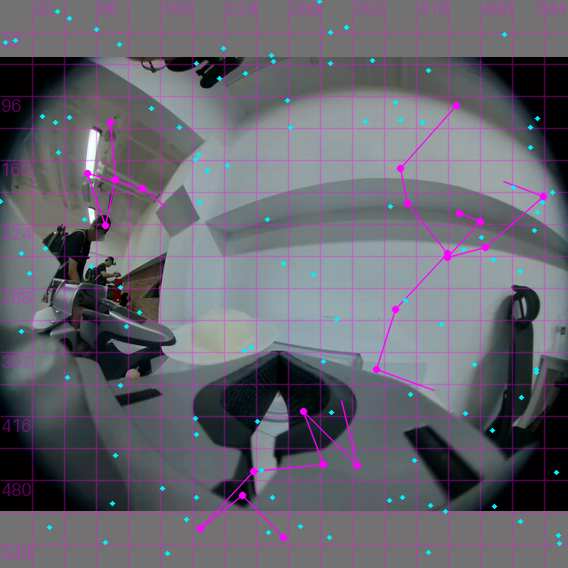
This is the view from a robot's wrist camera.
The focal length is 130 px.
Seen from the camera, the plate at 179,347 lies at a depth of 11.9 cm.
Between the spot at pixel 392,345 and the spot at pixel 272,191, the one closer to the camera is the spot at pixel 392,345.
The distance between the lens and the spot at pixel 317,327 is 46.6 cm.
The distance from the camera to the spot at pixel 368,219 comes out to 43.8 cm.
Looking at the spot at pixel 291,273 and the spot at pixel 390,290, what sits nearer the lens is the spot at pixel 390,290.
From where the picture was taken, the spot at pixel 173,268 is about 62.9 cm away.
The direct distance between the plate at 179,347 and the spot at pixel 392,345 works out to 55.0 cm.
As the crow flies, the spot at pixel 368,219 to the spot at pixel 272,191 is 38.3 cm.
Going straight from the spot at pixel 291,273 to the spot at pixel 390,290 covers 36.8 cm.
